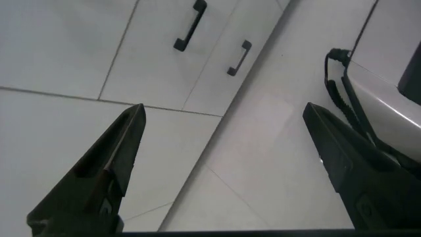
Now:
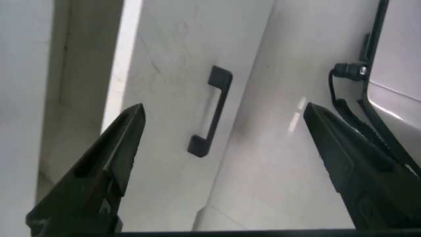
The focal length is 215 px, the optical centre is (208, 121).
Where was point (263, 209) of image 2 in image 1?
[255, 174]
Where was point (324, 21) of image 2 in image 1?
[341, 24]
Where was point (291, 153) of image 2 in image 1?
[289, 129]
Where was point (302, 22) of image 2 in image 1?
[323, 23]
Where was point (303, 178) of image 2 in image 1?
[294, 151]
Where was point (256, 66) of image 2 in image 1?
[277, 53]
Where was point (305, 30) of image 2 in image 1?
[324, 29]
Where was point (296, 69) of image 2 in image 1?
[309, 60]
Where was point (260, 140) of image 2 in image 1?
[266, 115]
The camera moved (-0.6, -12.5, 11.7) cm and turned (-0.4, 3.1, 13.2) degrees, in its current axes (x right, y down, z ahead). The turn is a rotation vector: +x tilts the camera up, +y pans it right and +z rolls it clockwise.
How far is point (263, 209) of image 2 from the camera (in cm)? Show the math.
Same point in image 1: (255, 174)
Lens distortion: small
Without the rotation = (255, 174) rotated by (0.4, -3.1, -13.2) degrees = (253, 161)
Shift in y = 161 − 209 = -48 px
Pixels from centre = 161 − 121 = 40 px
Depth = (focal length × move down − pixels from centre × move ahead) / shift = (215 × (-12.5) − 40 × 11.7) / (-48) = (-2687.5 − 468) / (-48) = -3155.5 / (-48) = 65.7 cm
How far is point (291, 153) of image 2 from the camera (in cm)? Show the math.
Same point in image 1: (289, 129)
Lens distortion: small
Without the rotation = (289, 129) rotated by (0.4, -3.1, -13.2) degrees = (276, 110)
Shift in y = 110 − 153 = -43 px
Pixels from centre = 110 − 121 = -11 px
Depth = (focal length × move down − pixels from centre × move ahead) / shift = (215 × (-12.5) − (-11) × 11.7) / (-43) = (-2687.5 − (-128.7)) / (-43) = -2558.8 / (-43) = 59.5 cm
